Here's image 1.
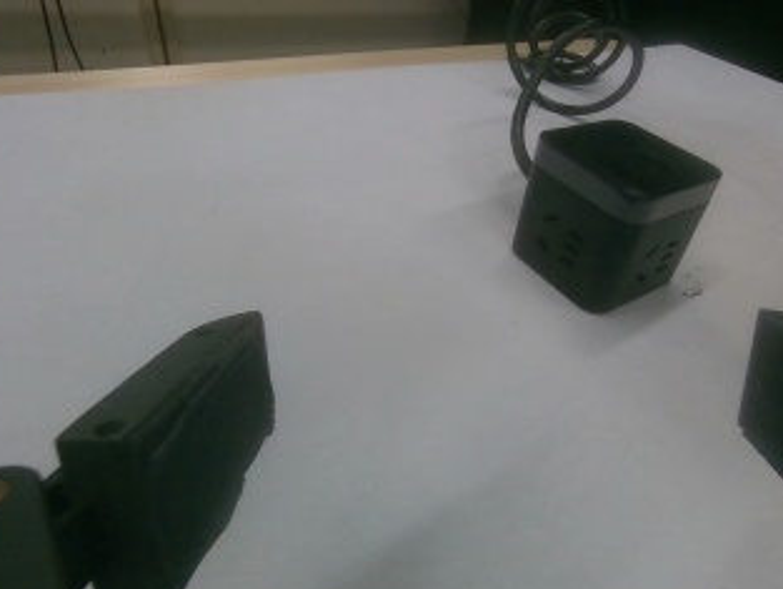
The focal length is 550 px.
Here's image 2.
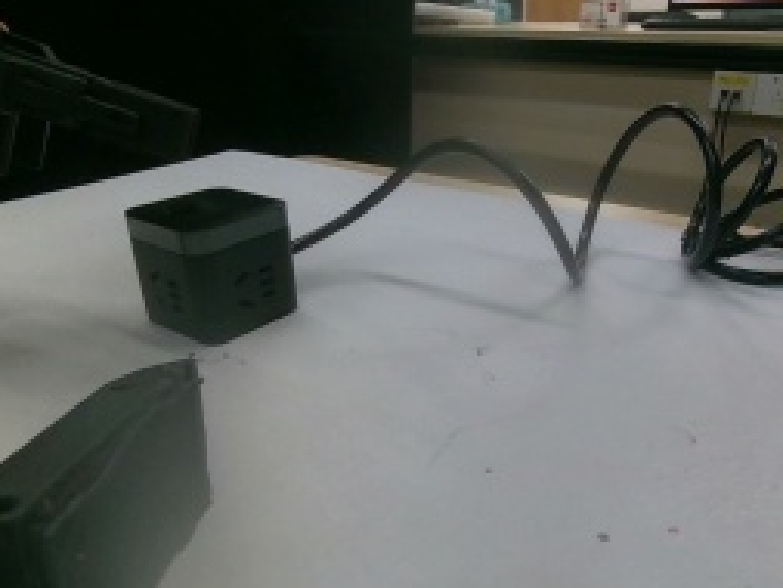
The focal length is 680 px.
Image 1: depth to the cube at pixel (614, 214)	20.1 cm
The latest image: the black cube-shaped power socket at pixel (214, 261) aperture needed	7.4 cm
